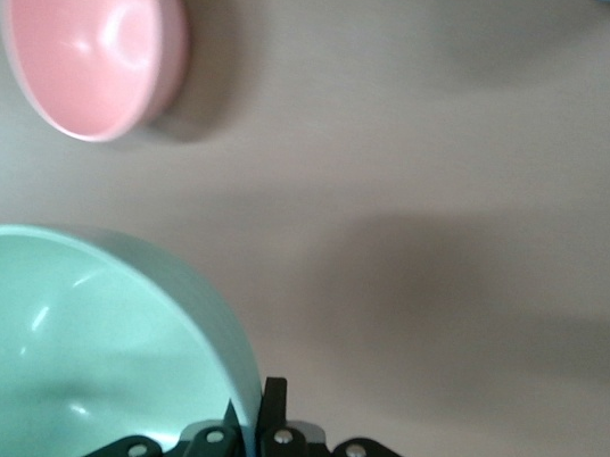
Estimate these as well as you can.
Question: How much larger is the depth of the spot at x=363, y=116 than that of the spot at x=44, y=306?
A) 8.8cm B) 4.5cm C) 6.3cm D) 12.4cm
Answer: A) 8.8cm

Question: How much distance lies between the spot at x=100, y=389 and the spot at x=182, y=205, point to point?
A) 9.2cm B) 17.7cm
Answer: B) 17.7cm

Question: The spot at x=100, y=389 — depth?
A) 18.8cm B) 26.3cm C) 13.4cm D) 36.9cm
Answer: A) 18.8cm

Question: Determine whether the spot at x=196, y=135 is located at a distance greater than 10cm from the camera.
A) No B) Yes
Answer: B) Yes

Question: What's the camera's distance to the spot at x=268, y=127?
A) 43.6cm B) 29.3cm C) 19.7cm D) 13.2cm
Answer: B) 29.3cm

